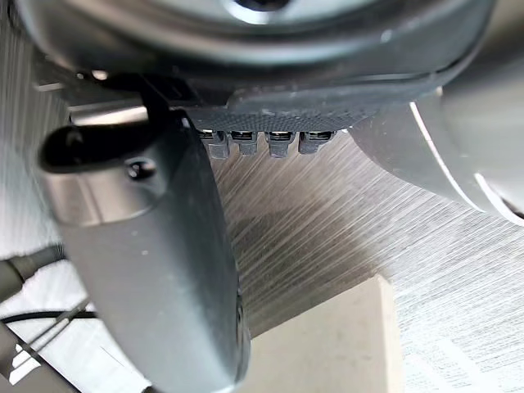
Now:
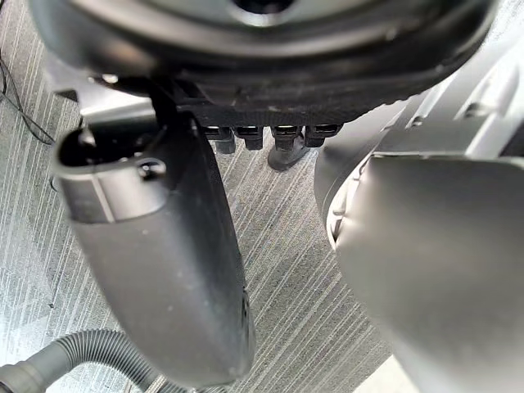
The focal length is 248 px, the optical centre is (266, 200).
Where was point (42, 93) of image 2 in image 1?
hidden
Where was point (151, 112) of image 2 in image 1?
moved
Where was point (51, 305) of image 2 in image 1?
hidden
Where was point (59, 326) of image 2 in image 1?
hidden
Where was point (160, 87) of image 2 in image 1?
on the gripper
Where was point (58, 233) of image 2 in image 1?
hidden
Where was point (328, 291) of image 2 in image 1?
[268, 254]
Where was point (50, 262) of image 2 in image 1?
hidden
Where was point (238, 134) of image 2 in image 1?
on the gripper
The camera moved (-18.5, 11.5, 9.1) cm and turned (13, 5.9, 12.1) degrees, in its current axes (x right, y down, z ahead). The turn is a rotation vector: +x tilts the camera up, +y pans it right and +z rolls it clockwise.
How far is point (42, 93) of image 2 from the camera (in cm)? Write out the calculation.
Same point in image 1: hidden, so can't triangulate
Depth by eye ≈ 65.0 cm
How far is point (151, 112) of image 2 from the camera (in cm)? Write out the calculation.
Same point in image 1: it moved, so can't triangulate
Depth by eye ≈ 5.0 cm
